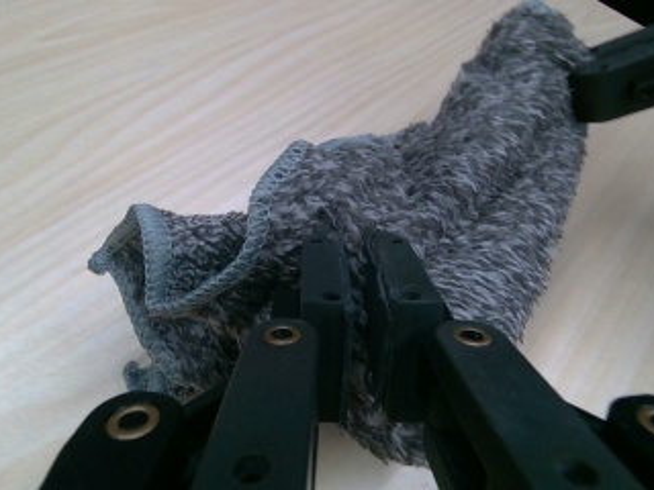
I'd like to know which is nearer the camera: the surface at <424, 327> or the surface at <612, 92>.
In this photo, of the surface at <424, 327> and the surface at <612, 92>, the one closer to the camera is the surface at <424, 327>.
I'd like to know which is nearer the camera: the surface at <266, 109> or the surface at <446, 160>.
In this photo, of the surface at <266, 109> and the surface at <446, 160>, the one closer to the camera is the surface at <446, 160>.
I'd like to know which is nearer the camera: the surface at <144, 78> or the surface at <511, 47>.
In this photo, of the surface at <144, 78> and the surface at <511, 47>, the one closer to the camera is the surface at <511, 47>.
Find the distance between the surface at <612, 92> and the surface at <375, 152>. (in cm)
From the surface at <612, 92> to the surface at <375, 152> it is 9.8 cm.
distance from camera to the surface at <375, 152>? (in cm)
The photo places the surface at <375, 152> at a depth of 13.8 cm.
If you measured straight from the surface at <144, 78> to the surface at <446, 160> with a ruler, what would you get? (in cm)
The distance from the surface at <144, 78> to the surface at <446, 160> is 17.7 cm.
